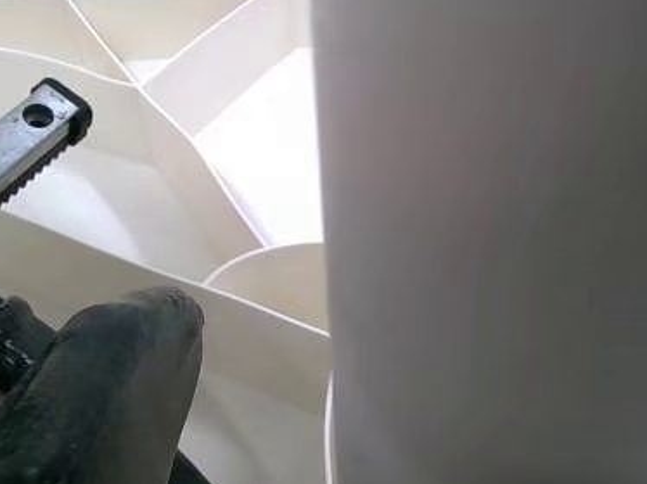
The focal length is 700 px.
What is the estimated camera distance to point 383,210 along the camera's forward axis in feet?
0.226

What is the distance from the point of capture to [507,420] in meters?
0.070

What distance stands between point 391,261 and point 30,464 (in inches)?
1.50

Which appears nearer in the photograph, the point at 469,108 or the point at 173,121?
the point at 469,108

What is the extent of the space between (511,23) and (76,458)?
0.053 m

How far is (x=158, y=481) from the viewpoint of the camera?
8.1 centimetres

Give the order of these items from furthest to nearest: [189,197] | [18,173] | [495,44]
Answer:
[189,197], [18,173], [495,44]

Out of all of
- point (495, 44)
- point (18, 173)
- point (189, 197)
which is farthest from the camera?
point (189, 197)

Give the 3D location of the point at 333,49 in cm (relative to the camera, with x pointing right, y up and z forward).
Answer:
(0.1, 2.0, 7.1)

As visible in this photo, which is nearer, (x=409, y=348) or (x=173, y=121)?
(x=409, y=348)

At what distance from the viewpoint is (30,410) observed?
67mm

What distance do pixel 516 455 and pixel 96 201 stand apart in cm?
22.3

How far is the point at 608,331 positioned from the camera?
0.061 meters

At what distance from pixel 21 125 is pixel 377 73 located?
3.90 inches

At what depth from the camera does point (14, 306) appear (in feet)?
0.443

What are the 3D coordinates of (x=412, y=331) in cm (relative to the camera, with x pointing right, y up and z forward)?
(0.9, -0.9, 7.1)

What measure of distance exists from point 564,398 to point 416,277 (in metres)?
0.018

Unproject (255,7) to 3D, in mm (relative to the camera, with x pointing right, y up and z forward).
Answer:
(-30, 105, 316)

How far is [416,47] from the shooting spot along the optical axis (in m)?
0.061

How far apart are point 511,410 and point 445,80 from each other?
3.3 centimetres

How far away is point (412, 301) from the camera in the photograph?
0.227 ft

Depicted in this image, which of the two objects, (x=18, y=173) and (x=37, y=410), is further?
(x=18, y=173)

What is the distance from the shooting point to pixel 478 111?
57 mm
